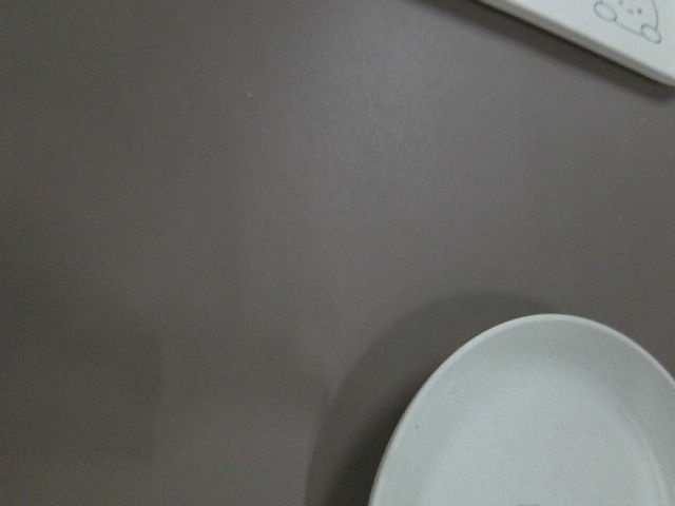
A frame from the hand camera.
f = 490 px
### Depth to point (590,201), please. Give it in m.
0.287 meters

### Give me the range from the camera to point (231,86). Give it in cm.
22.8 centimeters

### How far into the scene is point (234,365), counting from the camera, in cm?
20.1 centimeters

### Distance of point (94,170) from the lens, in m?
0.200 meters

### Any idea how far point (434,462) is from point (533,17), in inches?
10.3 inches

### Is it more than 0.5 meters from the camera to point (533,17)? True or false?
false

